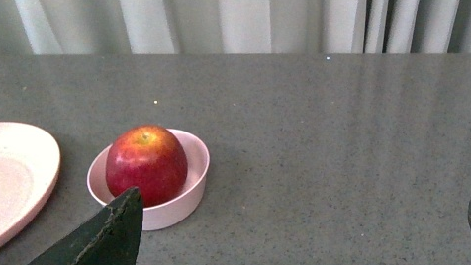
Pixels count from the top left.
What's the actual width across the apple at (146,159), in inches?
3.0 inches
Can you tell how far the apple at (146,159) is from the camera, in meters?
0.363 meters
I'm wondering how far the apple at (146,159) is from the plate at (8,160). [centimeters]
21.9 centimeters
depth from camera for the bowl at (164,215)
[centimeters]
36.9 centimeters
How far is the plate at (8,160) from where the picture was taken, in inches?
18.1 inches
